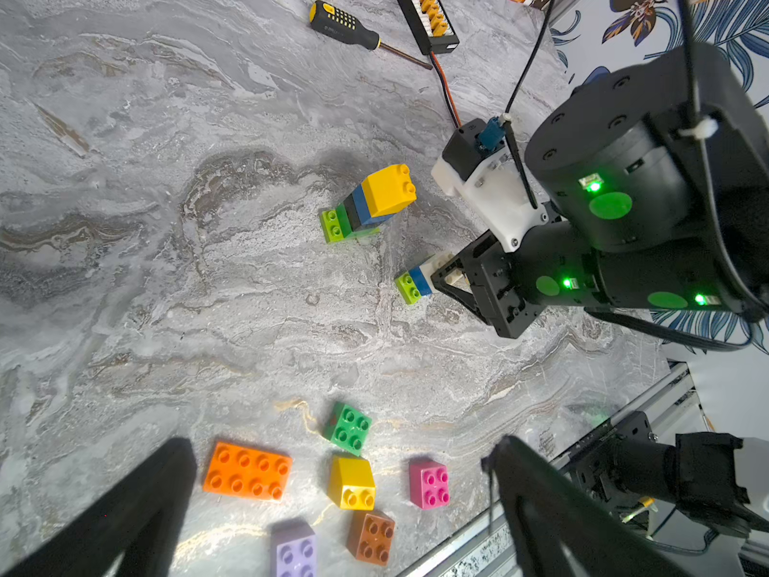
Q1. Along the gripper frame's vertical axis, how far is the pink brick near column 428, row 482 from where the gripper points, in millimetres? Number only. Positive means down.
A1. 216

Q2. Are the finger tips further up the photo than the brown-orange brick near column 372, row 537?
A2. yes

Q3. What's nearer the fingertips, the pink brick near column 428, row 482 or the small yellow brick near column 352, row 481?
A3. small yellow brick

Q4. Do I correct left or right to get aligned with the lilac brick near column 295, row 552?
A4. left

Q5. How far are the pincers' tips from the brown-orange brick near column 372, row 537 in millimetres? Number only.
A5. 243

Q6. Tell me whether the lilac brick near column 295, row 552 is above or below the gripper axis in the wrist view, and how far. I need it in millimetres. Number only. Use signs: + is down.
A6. 203

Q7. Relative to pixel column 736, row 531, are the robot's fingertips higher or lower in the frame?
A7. higher

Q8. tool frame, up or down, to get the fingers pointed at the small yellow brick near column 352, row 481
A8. down

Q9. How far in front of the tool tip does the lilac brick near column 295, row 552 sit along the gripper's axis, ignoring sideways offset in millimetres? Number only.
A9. 68

